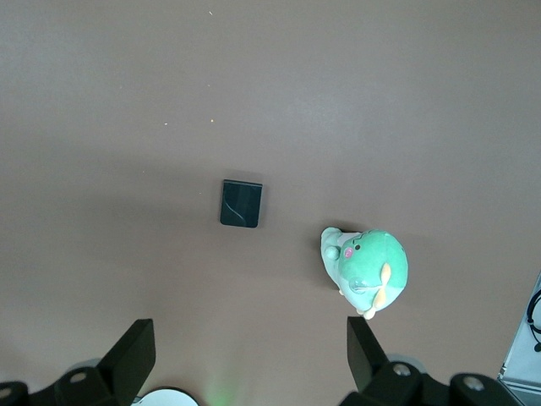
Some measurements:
Is the plush located at (365,262) still farther away than 100 millimetres along the line the tool tip is pointing?
=> yes
The plush located at (365,262), relative to the gripper: left side or right side?
=> right
